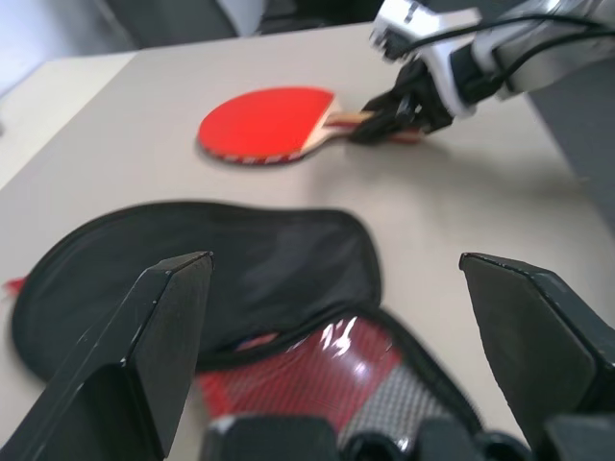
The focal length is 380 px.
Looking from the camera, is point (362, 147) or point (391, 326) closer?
point (391, 326)

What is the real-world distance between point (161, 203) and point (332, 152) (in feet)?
0.597

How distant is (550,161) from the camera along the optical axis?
34.1cm

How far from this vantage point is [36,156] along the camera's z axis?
0.513 meters

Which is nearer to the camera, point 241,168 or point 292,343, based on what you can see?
point 292,343

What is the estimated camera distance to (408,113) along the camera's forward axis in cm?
35.1

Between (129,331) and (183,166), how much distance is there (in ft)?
1.322

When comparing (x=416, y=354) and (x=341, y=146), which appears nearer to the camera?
(x=416, y=354)

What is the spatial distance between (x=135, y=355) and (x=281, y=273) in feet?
0.759

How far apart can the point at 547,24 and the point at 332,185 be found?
0.207m

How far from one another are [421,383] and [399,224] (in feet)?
0.475

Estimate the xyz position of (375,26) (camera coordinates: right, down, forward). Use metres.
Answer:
(0.058, -0.174, 0.317)

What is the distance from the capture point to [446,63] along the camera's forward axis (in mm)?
316

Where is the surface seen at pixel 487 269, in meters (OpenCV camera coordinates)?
(0.044, 0.009, 0.093)

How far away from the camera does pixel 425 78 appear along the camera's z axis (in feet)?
1.099

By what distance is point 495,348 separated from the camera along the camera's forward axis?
8.6cm

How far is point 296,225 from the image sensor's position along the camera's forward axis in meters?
0.324

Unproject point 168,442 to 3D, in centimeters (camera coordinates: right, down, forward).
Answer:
(-2.5, 3.9, 7.0)

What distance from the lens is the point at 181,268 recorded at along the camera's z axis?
82mm

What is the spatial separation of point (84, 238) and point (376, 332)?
0.281m

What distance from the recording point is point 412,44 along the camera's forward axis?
0.304 meters

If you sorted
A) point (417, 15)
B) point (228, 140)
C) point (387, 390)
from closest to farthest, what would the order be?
point (387, 390), point (417, 15), point (228, 140)

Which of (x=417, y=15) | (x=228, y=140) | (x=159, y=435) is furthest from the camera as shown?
(x=228, y=140)
